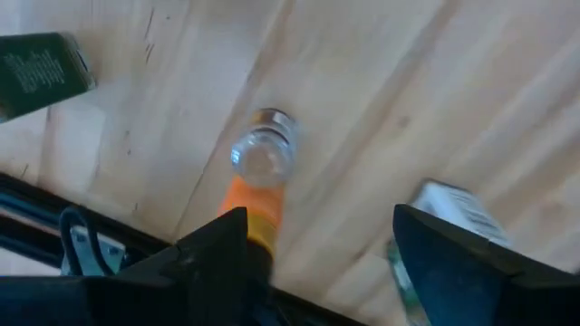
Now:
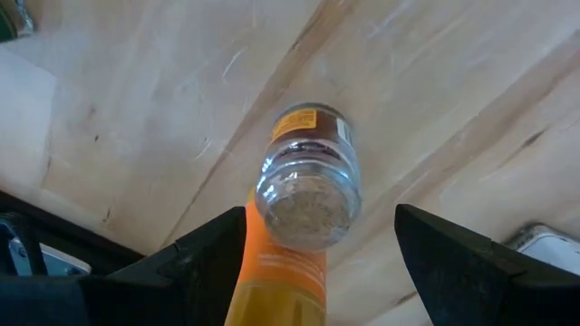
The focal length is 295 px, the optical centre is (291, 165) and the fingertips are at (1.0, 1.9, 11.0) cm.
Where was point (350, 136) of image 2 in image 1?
[290, 127]
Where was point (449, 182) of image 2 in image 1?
[363, 156]
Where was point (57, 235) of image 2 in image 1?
[99, 224]
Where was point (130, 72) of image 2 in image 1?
[152, 105]
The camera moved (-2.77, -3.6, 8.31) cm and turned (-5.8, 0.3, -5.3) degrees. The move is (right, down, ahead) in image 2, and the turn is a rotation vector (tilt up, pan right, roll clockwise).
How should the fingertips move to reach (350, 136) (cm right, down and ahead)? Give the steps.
In image 1: (290, 127)
Lens distortion: small
Without the rotation = (290, 127) rotated by (5.8, -0.3, 5.3) degrees = (293, 96)
Parallax in x = 293 - 350 = -57 px
Pixels from centre = 293 - 291 = 2 px
Depth = (focal length * move right - pixels from centre * move ahead) / parallax = (295 * (-2.77) - 2 * 8.31) / (-57) = (-817.15 - 16.62) / (-57) = -833.77 / (-57) = 14.6 cm
Right of the camera = (x - centre x) * depth / focal length = (350 - 291) * 14.6 / 295 = 2.9 cm
Down from the camera = (y - centre y) * depth / focal length = (136 - 165) * 14.6 / 295 = -1.4 cm
From the fingertips = (right, down, depth) - fingertips = (2.9, -1.4, 14.6) - (1.0, 1.9, 11.0) = (1.9, -3.3, 3.6) cm
Between the fingers? no
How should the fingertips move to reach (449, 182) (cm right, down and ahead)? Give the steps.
In image 1: (363, 156)
Lens distortion: small
Without the rotation = (363, 156) rotated by (5.8, -0.3, 5.3) degrees = (364, 133)
Parallax in x = 364 - 449 = -85 px
Pixels from centre = 364 - 291 = 73 px
Depth = (focal length * move right - pixels from centre * move ahead) / parallax = (295 * (-2.77) - 73 * 8.31) / (-85) = (-817.15 - 606.63) / (-85) = -1423.78 / (-85) = 16.8 cm
Right of the camera = (x - centre x) * depth / focal length = (449 - 291) * 16.8 / 295 = 9.0 cm
Down from the camera = (y - centre y) * depth / focal length = (182 - 165) * 16.8 / 295 = 1.0 cm
From the fingertips = (right, down, depth) - fingertips = (9.0, 1.0, 16.8) - (1.0, 1.9, 11.0) = (8.0, -0.9, 5.8) cm
Between the fingers? no
